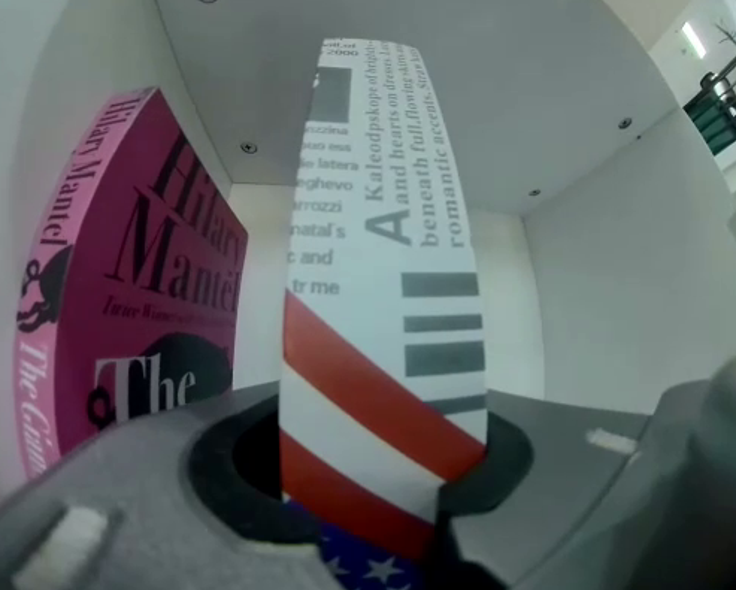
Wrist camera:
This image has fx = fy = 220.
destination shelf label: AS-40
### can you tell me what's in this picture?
a gripper's view of an item with printed text, red and white stripes and stars, with a pink hilary mantel book standing to the left inside a pale compartment.

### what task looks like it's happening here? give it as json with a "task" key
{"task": "placing an item into or taking it out of a shelf compartment"}

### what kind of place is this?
inside a white shelf or cubby

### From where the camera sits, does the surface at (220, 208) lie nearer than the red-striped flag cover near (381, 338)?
No.

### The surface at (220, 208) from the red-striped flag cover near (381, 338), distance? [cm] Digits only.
14.9

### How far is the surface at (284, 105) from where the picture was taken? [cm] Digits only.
12.0

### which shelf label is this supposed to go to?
it's supposed to go to AS-40.

